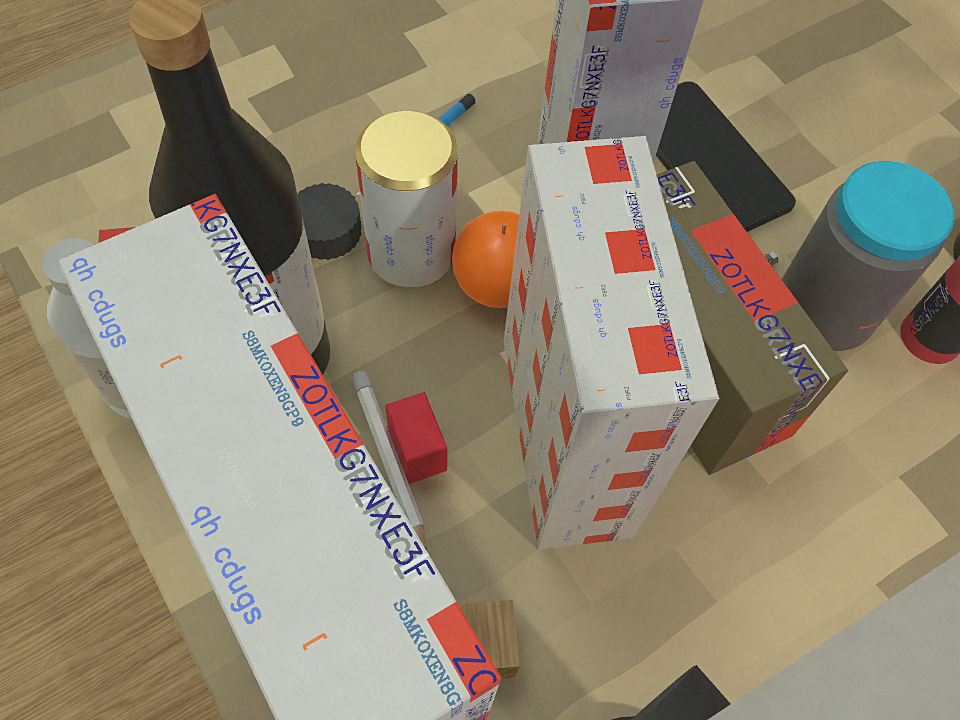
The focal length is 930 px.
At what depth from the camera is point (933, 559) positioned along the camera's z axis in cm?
60.4

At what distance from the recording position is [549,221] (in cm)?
45.8

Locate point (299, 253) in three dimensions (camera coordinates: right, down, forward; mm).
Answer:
(-103, -61, 527)

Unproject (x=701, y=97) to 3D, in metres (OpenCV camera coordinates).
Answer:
(0.186, -0.220, 0.776)

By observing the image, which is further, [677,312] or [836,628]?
[836,628]

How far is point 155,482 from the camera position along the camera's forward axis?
1.996 ft

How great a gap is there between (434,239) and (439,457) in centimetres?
15.2

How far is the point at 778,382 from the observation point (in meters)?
0.547

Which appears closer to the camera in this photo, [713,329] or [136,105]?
[713,329]

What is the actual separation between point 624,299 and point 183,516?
0.233m

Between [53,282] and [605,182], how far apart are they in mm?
303

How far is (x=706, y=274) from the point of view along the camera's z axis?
22.88 inches

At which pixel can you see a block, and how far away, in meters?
[417, 437], 0.585 meters

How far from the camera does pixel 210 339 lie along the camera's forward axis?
1.040 ft

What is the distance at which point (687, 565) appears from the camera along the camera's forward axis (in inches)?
23.46

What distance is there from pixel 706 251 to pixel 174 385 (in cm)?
38.1

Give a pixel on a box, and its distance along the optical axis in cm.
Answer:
(600, 341), 42.7 cm

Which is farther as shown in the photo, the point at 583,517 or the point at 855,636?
the point at 583,517

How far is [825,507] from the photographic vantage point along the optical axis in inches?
24.33
